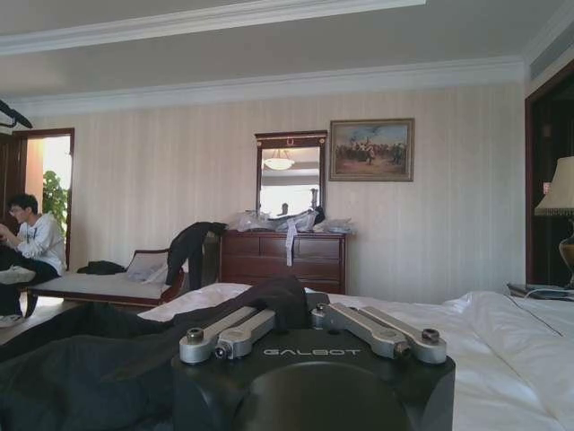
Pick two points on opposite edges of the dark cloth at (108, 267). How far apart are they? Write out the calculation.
Actual size ~ 46.6 cm
Edge pixels: (80, 267), (124, 267)
Size in the image = 124 - 80 = 44 px
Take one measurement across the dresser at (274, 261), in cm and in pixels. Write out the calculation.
Actual size ~ 114.7 cm
Edge pixels: (221, 259), (345, 264)
Size in the image = sqrt((345 - 221)**2 + (264 - 259)**2) = 124 px
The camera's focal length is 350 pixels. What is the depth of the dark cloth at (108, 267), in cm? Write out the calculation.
Depth = focal length * actual size / size in the image = 350 * 46.6 / 44 = 370.7 cm
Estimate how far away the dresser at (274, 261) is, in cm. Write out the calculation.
Depth = focal length * actual size / size in the image = 350 * 114.7 / 124 = 323.8 cm
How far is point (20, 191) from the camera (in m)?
4.453
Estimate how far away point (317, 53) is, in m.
3.178
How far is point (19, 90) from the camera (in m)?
4.131
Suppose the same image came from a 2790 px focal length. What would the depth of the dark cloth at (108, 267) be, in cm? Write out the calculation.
Depth = focal length * actual size / size in the image = 2790 * 46.6 / 44 = 2954.9 cm
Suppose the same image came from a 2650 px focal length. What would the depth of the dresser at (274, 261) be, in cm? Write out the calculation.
Depth = focal length * actual size / size in the image = 2650 * 114.7 / 124 = 2451.2 cm
